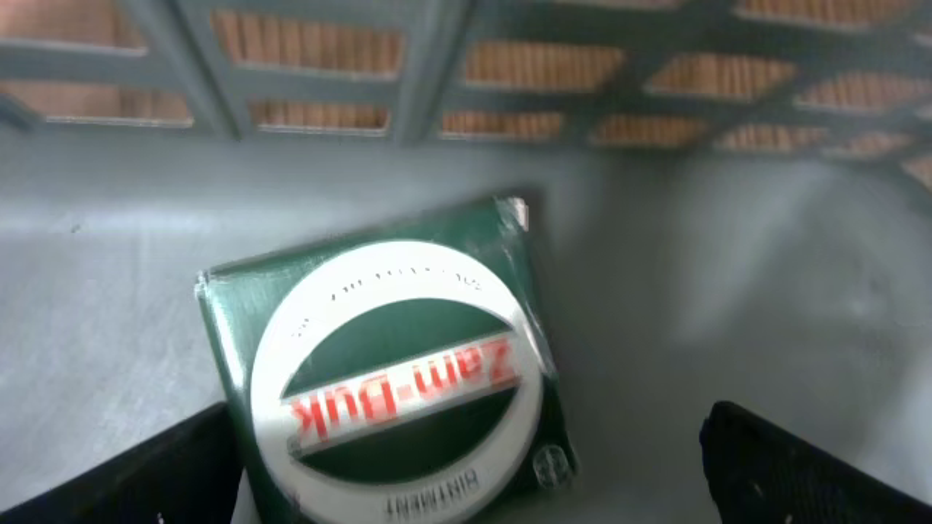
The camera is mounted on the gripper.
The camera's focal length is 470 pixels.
### Is the round label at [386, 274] sitting more than 1.4 cm off the gripper's centerline?
Yes

### is the gripper left of the dark green Zam-Buk box at [380, 342]?
No

